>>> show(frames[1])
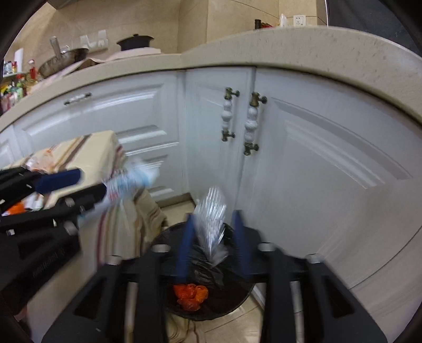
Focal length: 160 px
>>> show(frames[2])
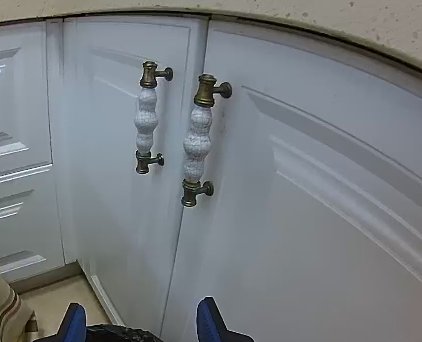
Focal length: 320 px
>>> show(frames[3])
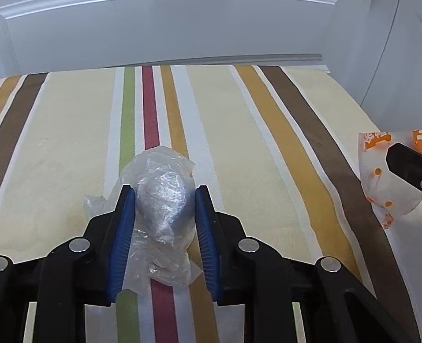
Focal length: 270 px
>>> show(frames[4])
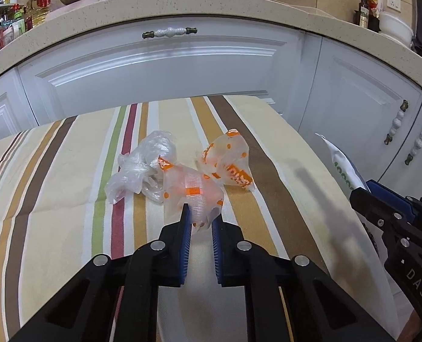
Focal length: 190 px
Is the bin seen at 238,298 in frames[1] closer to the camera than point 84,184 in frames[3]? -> no
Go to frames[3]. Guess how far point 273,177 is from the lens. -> ~204 millimeters
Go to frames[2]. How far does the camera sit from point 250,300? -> ~271 millimeters
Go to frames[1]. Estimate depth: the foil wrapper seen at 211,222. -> ~118 millimeters
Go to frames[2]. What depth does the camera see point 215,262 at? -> ~305 millimeters
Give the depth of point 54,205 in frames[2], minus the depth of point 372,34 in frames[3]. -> 184 millimeters
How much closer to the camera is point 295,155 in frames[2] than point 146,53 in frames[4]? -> 124 millimeters
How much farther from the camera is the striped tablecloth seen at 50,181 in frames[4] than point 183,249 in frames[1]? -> 92 millimeters
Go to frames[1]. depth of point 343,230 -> ~160 millimeters
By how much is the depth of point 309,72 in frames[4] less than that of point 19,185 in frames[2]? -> 113 millimeters
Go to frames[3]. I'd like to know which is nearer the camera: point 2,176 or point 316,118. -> point 2,176
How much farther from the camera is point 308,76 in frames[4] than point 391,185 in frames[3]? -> 342 millimeters
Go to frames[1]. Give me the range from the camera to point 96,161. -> ~250 millimeters
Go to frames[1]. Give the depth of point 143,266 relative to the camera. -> ~62 millimeters
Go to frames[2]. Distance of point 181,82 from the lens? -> ~285 millimeters
